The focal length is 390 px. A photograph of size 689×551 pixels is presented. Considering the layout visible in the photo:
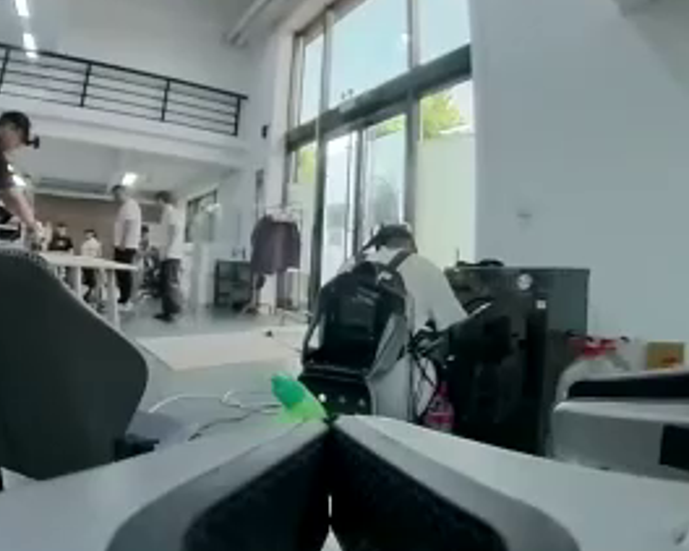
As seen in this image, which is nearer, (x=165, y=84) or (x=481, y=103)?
(x=481, y=103)

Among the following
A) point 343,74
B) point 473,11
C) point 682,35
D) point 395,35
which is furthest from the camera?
point 343,74

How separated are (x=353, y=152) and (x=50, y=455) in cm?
414.5

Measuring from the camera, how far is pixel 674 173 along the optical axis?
5.561 feet

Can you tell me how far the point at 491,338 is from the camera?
1798 millimetres

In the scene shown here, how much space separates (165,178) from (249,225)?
6.984ft

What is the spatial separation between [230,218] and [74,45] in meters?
3.577

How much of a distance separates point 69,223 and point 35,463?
7.319 meters

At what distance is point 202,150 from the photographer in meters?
5.552

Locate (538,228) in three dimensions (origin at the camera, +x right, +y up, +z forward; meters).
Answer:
(1.247, 0.277, 2.375)

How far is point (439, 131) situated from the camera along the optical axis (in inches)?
132.02

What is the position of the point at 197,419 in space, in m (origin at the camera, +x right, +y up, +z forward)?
(-0.744, -0.750, 1.932)

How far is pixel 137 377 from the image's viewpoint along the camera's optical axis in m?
0.578

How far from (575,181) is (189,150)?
5.164 metres

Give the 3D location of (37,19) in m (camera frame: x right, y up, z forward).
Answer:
(-4.421, 3.513, 3.997)

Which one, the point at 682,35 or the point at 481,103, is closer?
the point at 682,35

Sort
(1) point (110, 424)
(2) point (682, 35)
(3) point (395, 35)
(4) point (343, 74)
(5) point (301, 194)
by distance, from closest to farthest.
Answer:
(1) point (110, 424), (2) point (682, 35), (3) point (395, 35), (4) point (343, 74), (5) point (301, 194)

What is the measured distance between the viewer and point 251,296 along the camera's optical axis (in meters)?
5.393

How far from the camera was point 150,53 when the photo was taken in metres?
4.980

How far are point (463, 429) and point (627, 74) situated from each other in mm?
2172

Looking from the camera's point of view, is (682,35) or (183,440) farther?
(682,35)

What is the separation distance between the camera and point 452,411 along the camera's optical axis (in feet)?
6.494

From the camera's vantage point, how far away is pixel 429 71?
3262 millimetres
